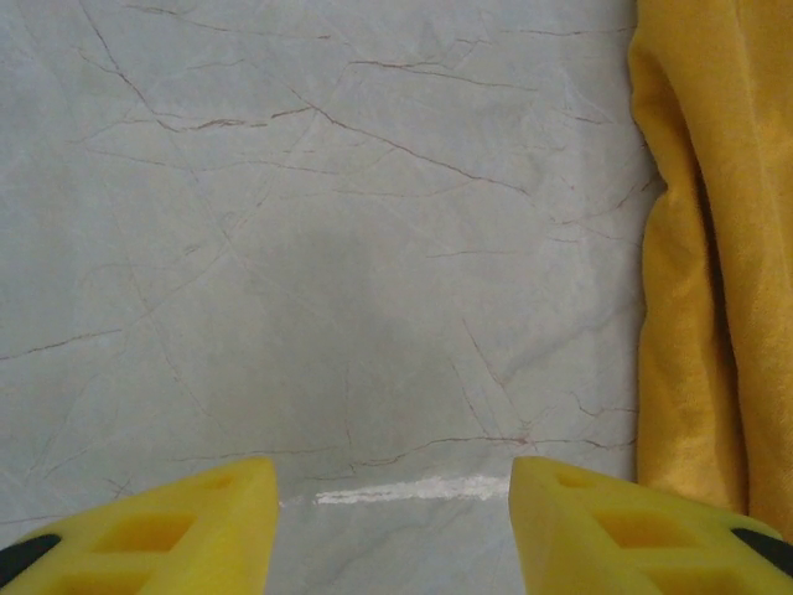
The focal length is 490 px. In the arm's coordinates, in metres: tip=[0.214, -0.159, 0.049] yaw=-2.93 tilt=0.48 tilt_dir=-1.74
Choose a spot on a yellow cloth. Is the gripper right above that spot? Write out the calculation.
Yellow cloth: at (711, 61)
Spot straight below the gripper: (367, 434)
Error right in the picture ≈ 0.082 m
Error up in the picture ≈ 0.092 m
Picture right, in the arm's axes = (cos(yaw), sin(yaw)) = (cos(-2.93), sin(-2.93)) = (-0.978, -0.210)
Picture up, in the arm's axes = (-sin(yaw), cos(yaw)) = (0.210, -0.978)
Move = error right * picture right + error up * picture up = 0.082 * (-0.978, -0.210) + 0.092 * (0.210, -0.978) = (-0.061, -0.107) m
Target = tip + move = (0.214, -0.159) + (-0.061, -0.107) = (0.153, -0.266) m
Length of the move = sqrt((-0.061)^2 + (-0.107)^2) = 0.123 m
Lined up (within 0.02 m)? 0.123 >= 0.02, so no
